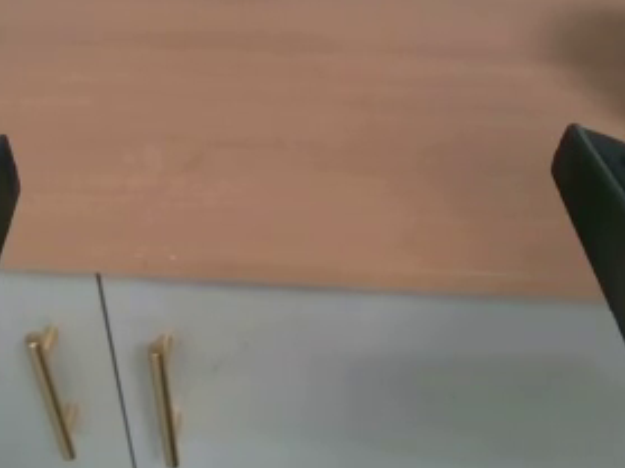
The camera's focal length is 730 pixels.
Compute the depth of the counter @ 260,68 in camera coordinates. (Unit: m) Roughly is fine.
That's 0.58m.
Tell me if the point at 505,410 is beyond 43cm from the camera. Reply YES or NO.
YES.
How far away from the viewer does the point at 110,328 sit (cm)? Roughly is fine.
About 47cm.
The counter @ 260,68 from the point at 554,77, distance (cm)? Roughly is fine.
Roughly 23cm.
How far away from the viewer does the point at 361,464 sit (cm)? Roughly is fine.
It's roughly 62cm from the lens.
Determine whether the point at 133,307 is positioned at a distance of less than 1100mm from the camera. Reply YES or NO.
YES.
